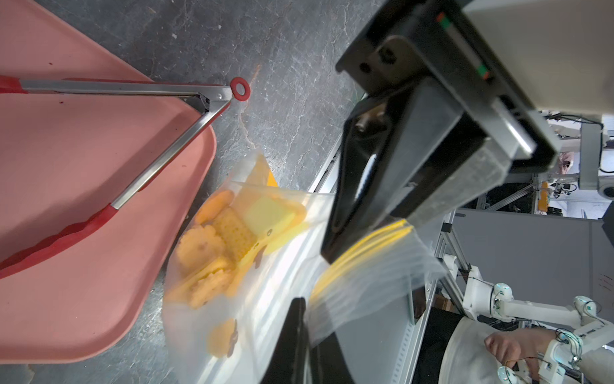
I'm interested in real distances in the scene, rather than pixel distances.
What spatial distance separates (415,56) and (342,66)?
0.052 metres

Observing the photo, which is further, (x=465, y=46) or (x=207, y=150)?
(x=207, y=150)

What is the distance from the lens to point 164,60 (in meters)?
0.216

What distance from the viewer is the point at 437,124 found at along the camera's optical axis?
0.087 meters

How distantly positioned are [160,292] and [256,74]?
0.253m

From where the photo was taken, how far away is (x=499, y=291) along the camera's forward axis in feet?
2.503

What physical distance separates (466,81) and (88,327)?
0.303 m

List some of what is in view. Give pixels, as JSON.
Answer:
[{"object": "bag", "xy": [260, 302]}]

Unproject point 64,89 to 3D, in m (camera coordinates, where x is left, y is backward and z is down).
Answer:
(0.172, -0.155, -0.068)

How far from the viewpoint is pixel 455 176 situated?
0.311ft

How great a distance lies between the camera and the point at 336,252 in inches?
4.00

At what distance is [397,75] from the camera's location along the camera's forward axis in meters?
0.095

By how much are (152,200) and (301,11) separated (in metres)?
0.314

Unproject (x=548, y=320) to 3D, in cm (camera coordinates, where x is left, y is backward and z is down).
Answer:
(-77.6, -73.4, 38.7)

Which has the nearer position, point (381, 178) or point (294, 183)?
point (381, 178)

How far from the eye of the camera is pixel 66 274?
179 mm

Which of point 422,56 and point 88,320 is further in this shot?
point 88,320

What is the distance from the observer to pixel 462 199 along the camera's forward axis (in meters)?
0.099
